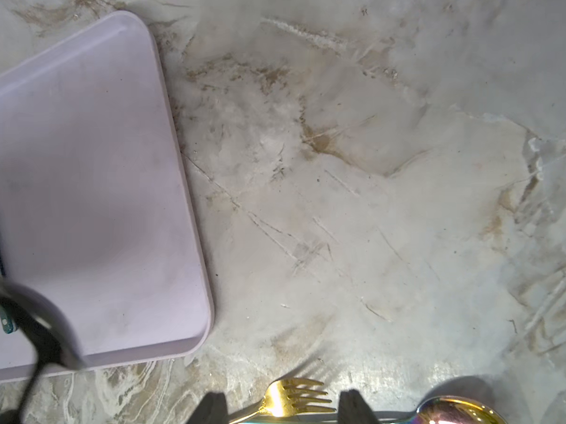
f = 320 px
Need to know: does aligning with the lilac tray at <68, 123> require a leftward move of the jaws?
Yes.
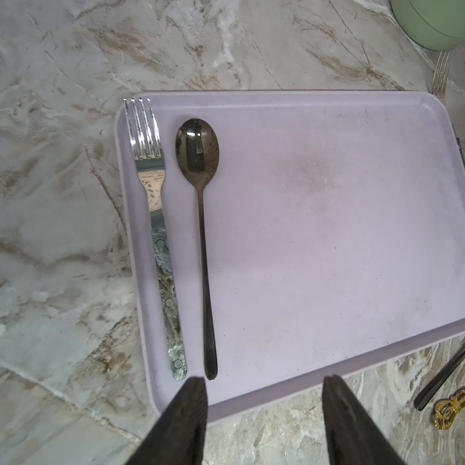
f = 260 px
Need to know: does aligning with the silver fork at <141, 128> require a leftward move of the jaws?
Yes.
